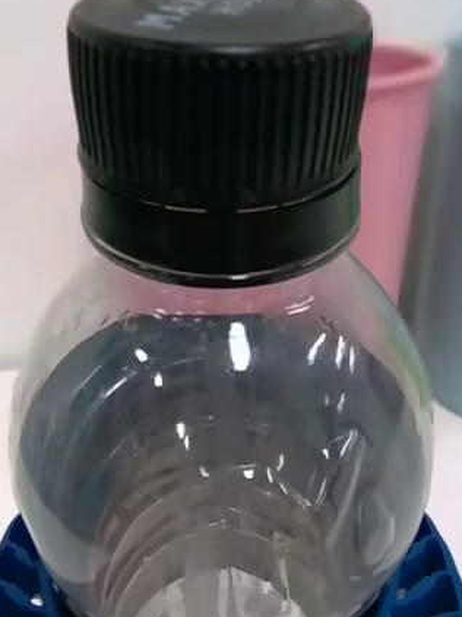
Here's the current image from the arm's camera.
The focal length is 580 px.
farthest of the pink bin located at (x=394, y=165) and the point at (x=56, y=103) = the point at (x=56, y=103)
the point at (x=73, y=163) distance from viewpoint = 39 centimeters
depth at the point at (x=54, y=233) = 41 centimeters
camera-to-point at (x=25, y=125) distance = 37 centimeters
depth reading for the point at (x=21, y=129) = 37 centimeters
the point at (x=402, y=113) or the point at (x=382, y=6) in front = the point at (x=402, y=113)
Euclidean distance the pink bin located at (x=394, y=165) to the point at (x=402, y=113) = 2 centimeters
